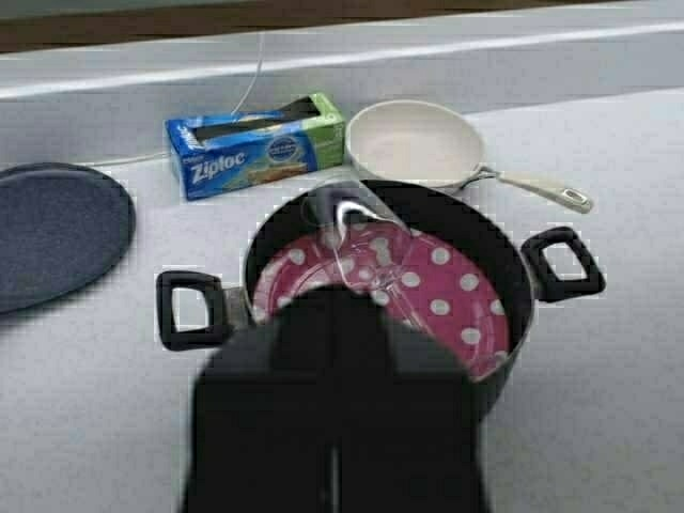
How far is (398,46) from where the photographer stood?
2.607ft

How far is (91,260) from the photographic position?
67.1 centimetres

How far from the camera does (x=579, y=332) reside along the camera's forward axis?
66.2cm

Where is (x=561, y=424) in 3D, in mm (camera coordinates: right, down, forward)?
(183, 127, 594)

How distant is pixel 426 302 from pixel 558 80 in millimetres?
433

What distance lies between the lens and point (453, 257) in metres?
0.65

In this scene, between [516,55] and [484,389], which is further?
[516,55]

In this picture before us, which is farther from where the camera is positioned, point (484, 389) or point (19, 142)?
point (19, 142)

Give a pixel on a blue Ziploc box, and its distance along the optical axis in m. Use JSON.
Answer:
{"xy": [258, 159], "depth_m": 0.743}

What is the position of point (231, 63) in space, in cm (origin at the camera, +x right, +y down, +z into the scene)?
(-11.7, -22.1, 74.7)

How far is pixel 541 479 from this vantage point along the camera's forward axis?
560 millimetres

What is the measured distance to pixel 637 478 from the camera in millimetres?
566

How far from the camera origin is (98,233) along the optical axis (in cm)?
69.5

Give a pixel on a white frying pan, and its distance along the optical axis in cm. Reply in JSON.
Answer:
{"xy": [417, 144], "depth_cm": 82.6}

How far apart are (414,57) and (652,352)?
403 mm

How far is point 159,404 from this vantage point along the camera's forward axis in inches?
22.86

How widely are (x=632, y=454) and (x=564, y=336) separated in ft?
0.40

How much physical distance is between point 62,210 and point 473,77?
48.7 cm
